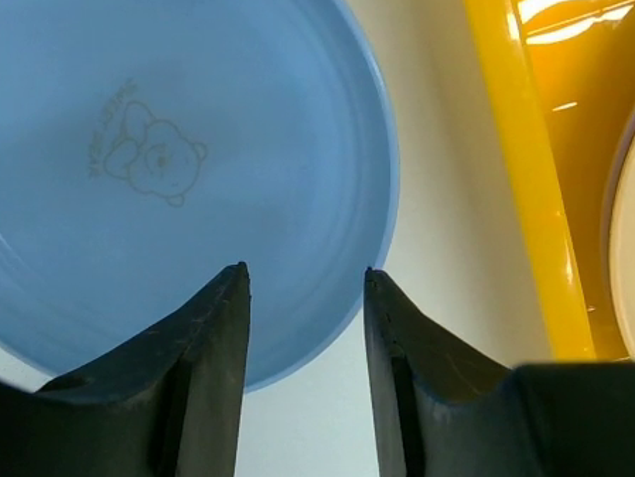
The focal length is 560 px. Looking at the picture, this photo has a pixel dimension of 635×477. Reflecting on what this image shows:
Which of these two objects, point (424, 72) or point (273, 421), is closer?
point (424, 72)

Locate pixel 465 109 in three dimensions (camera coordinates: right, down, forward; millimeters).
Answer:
(53, -46, 194)

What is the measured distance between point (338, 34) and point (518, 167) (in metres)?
0.083

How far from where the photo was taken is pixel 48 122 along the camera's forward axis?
21.9 centimetres

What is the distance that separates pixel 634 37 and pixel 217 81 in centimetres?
14.4

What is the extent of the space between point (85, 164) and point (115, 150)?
1.5 centimetres

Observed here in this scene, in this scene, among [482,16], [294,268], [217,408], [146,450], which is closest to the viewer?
[146,450]

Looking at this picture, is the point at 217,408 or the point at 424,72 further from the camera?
the point at 424,72

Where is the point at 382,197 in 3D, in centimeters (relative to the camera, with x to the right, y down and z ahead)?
(2.5, -1.6, 21.0)

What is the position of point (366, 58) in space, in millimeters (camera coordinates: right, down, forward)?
(17, -63, 191)

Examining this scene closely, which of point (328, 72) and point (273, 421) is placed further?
point (273, 421)

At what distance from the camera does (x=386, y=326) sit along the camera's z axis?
10.1cm

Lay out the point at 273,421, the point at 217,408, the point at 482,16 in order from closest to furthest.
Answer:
1. the point at 217,408
2. the point at 482,16
3. the point at 273,421

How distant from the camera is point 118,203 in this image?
228mm

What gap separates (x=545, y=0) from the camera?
0.573 feet

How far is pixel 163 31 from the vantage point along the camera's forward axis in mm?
198

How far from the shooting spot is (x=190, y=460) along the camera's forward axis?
0.282 feet

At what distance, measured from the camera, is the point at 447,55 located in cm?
18.7

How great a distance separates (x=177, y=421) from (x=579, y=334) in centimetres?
12.8

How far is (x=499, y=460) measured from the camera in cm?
4.5

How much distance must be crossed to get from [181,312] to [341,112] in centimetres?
11.4

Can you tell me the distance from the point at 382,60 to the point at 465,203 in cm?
6.1

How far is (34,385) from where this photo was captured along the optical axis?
275mm
